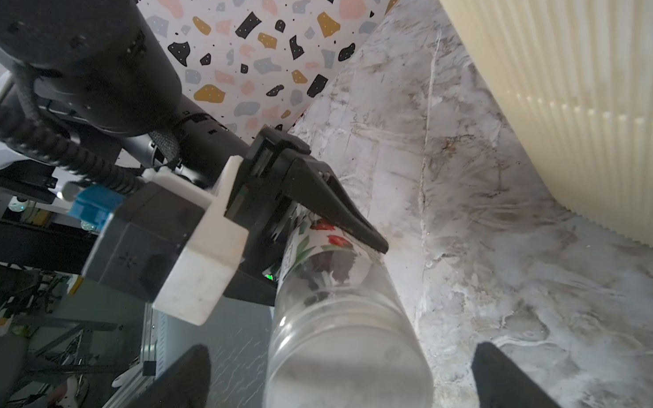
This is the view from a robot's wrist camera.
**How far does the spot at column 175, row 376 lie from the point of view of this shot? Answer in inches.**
Estimated at 3.2in.

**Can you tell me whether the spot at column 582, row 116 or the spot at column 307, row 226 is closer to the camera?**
The nearer one is the spot at column 582, row 116.

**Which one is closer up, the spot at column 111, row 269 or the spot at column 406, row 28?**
The nearer one is the spot at column 111, row 269.

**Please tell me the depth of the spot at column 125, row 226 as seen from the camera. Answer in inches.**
The depth is 4.1in.

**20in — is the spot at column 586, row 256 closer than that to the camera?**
Yes.

